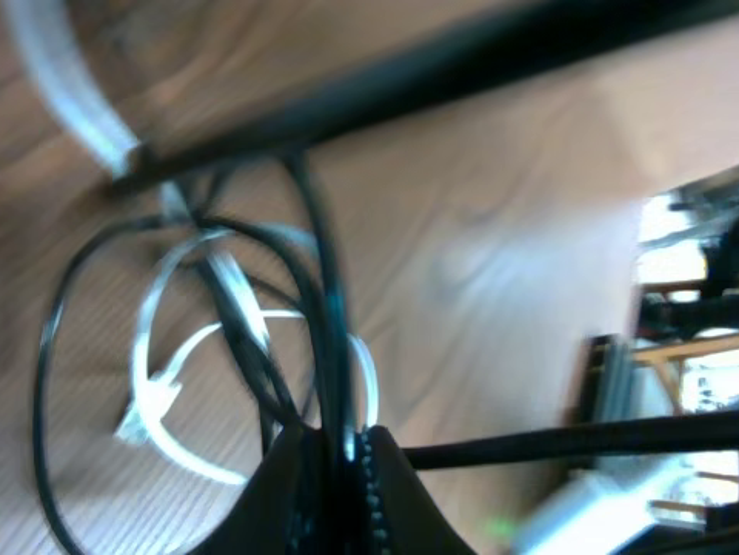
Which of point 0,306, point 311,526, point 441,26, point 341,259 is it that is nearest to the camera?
point 311,526

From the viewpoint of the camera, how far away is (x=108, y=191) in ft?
0.733

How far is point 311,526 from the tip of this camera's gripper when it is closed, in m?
0.021

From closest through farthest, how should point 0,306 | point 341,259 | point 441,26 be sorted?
point 0,306 → point 341,259 → point 441,26

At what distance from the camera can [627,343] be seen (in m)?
0.510

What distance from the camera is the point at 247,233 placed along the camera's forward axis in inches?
10.57

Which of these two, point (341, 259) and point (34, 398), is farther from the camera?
point (341, 259)

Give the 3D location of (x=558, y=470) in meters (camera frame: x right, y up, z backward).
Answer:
(0.152, -0.157, -0.413)

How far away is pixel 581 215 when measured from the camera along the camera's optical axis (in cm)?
55.9

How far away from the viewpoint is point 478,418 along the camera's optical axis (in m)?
0.362

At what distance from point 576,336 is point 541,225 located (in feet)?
0.364

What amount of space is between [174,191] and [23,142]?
67 millimetres

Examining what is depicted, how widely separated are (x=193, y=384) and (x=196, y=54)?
181 mm

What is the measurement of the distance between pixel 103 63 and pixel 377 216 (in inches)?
7.21

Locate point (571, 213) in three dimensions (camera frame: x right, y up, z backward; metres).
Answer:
(0.214, 0.068, -0.546)

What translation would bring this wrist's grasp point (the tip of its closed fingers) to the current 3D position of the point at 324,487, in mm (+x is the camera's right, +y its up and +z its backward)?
(-1, -1, 12)

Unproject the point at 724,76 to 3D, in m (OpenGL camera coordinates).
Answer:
(0.428, 0.243, -0.628)

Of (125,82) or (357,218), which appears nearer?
(125,82)

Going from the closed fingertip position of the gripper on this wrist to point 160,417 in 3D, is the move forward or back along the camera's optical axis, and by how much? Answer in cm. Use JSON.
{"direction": "forward", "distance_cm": 12.1}

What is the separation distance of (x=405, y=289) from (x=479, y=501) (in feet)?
0.501

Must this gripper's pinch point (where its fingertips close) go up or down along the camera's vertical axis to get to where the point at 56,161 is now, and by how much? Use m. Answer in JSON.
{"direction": "up", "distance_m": 0.085}

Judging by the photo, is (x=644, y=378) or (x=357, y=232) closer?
(x=357, y=232)

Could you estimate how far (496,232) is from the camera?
0.436 m

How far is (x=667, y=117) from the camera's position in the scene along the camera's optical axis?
687 mm

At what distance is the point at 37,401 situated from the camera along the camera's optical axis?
18.6 cm

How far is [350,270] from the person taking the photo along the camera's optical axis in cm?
31.3

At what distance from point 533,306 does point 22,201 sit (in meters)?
0.385
